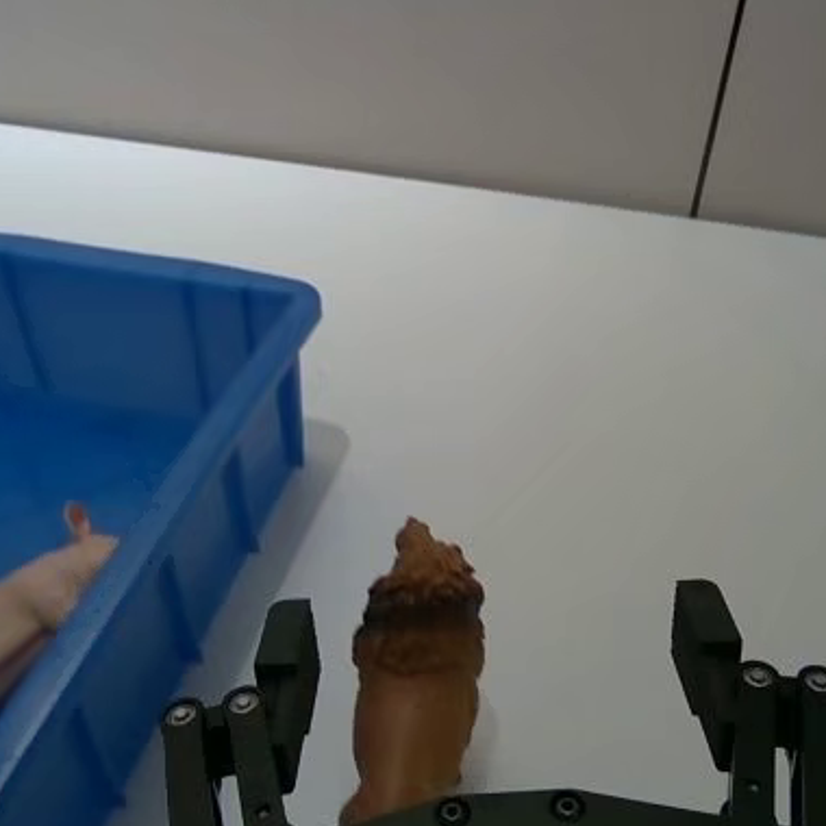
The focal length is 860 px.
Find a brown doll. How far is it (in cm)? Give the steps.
Location: (418, 640)
Edge pixels: (360, 671), (477, 680)
Apparent span = √((477 − 360)² + (680 − 671)²) = 117 px
Real span ≈ 2.9 cm
Distance from the camera = focal length × real span ÷ apparent span = 860 × 2.9 ÷ 117 = 21.3 cm
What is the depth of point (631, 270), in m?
0.484
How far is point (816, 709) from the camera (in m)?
0.144
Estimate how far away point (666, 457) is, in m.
0.363
